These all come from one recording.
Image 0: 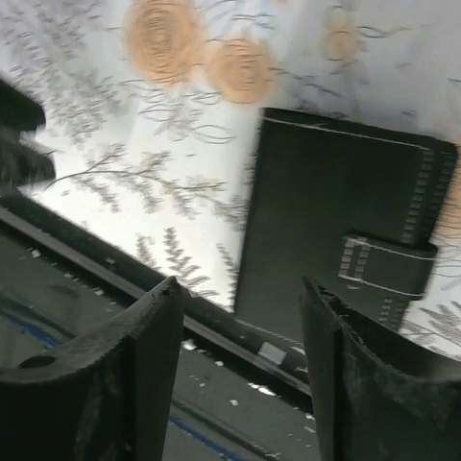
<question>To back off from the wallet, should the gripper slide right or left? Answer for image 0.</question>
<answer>Left</answer>
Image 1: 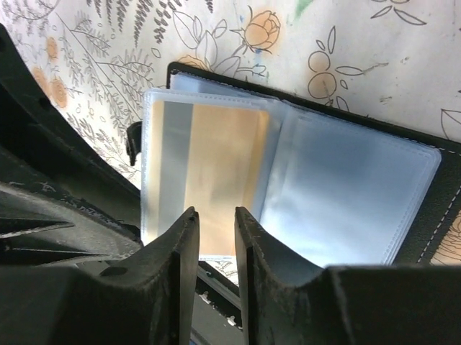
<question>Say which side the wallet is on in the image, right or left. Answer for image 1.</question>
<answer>Right</answer>
